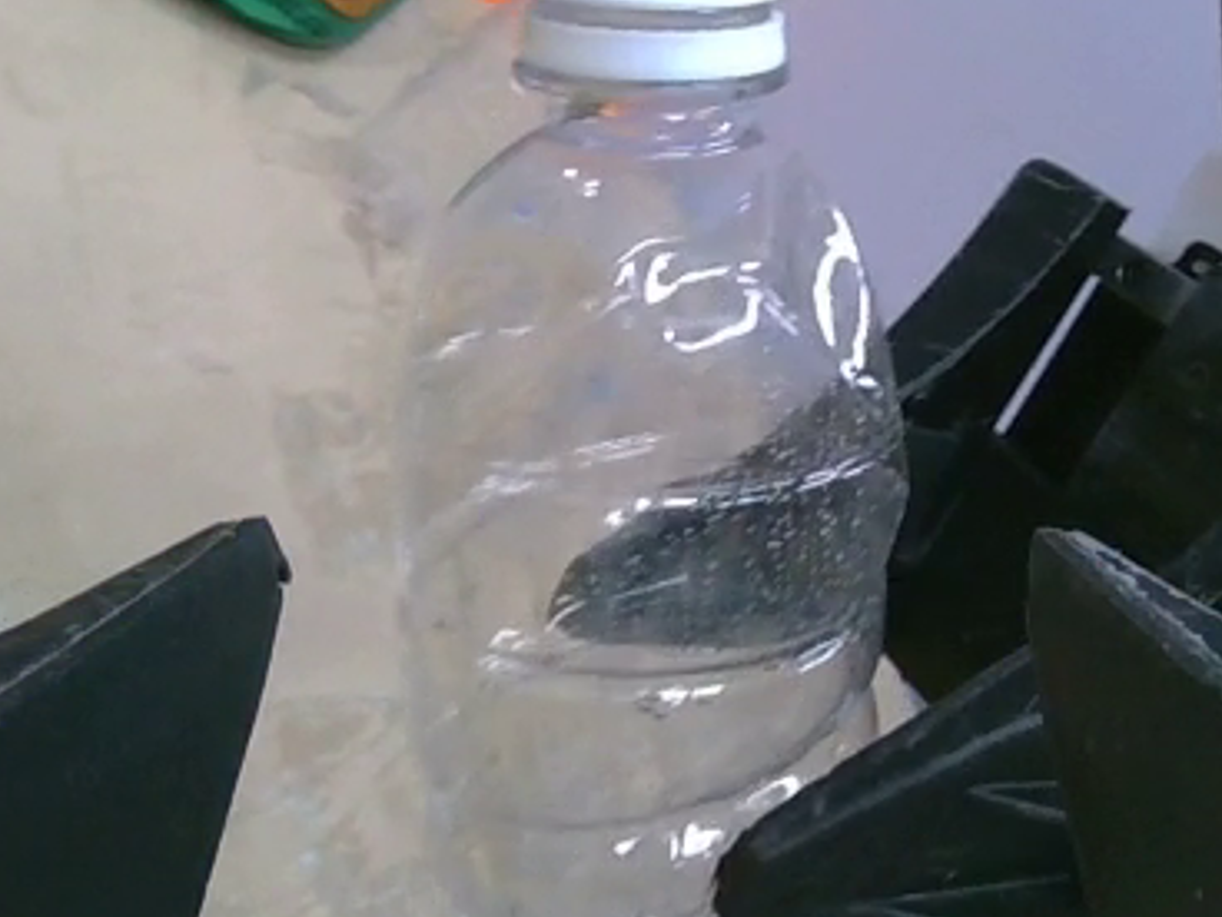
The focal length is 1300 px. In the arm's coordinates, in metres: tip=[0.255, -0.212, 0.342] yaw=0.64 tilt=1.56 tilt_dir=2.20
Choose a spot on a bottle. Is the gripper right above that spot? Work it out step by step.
Bottle: pixel (649, 426)
Where the gripper would land: (604, 574)
Offset right in the picture ≈ -0.006 m, ignoring height (the point only appears right of the landing spot because of the viewpoint)
Offset up in the picture ≈ 0.012 m
Picture right, in the arm's axes = (cos(yaw), sin(yaw)) = (cos(0.64), sin(0.64)) = (0.802, 0.597)
Picture up, in the arm's axes = (-sin(yaw), cos(yaw)) = (-0.597, 0.802)
Move = offset right * picture right + offset up * picture up = -0.006 * (0.802, 0.597) + 0.012 * (-0.597, 0.802) = (-0.012, 0.006) m
New position = tip + move = (0.255, -0.212) + (-0.012, 0.006) = (0.243, -0.206) m
Length of the move = sqrt((-0.012)^2 + 0.006^2) = 0.013 m
Lined up (within 0.02 m)? 0.013 < 0.02, so yes
